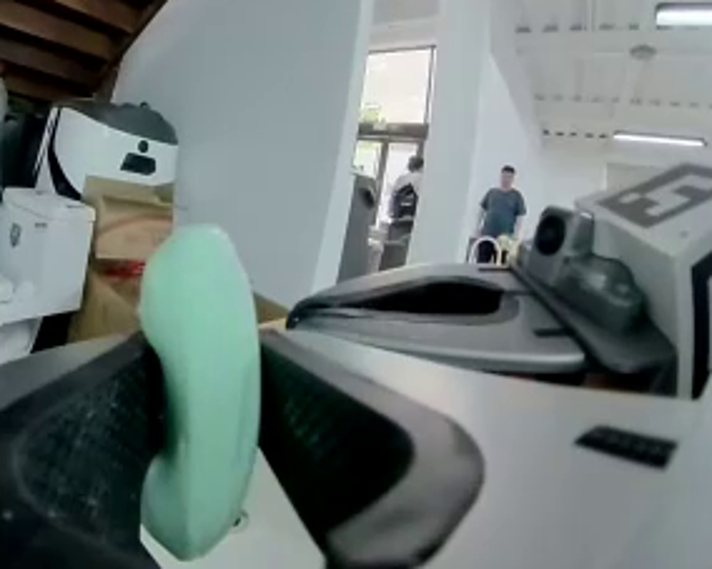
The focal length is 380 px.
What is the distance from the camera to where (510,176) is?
16.716ft

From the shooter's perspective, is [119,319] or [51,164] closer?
[119,319]

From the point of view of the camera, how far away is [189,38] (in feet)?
4.77

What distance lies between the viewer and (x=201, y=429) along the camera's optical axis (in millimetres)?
87

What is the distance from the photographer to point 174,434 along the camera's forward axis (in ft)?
0.29

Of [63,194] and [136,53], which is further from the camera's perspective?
[136,53]

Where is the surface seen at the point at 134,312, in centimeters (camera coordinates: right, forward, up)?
(-56.2, 90.7, -10.4)

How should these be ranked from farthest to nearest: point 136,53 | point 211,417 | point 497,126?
point 497,126 → point 136,53 → point 211,417

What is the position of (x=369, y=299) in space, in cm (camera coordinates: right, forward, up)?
(0.6, 16.9, -0.6)

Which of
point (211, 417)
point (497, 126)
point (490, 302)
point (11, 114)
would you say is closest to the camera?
point (211, 417)

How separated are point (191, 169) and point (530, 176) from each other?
6.02 m

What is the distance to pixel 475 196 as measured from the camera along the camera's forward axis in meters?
2.01

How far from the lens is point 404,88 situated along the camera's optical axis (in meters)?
5.99

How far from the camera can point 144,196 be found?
1.15m

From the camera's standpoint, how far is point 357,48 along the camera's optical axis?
1188 mm

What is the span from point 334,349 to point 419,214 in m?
1.96

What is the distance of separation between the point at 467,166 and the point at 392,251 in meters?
0.74

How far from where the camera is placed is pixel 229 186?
4.666 feet

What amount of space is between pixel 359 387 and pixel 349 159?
1.31 metres

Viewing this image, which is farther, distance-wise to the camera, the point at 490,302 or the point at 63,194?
the point at 63,194

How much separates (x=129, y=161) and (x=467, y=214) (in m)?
1.59

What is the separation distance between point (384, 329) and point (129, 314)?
0.97 metres

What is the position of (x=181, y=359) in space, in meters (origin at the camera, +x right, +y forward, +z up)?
(-0.037, 0.082, -0.019)
